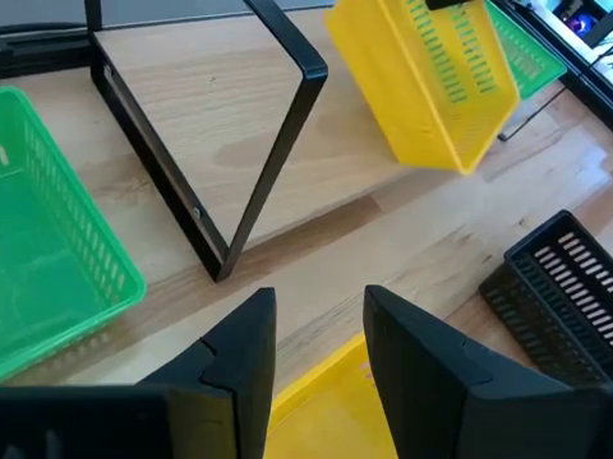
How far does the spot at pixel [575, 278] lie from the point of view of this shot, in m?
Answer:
Roughly 0.390 m.
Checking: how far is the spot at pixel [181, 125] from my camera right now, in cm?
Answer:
Roughly 28.2 cm.
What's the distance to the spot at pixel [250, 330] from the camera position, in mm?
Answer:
Roughly 77 mm.
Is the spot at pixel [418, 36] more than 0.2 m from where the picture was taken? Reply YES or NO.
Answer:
YES.
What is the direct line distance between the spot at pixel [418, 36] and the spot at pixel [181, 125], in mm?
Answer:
Roughly 232 mm.
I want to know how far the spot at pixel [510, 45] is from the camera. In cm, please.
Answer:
Roughly 43.1 cm.
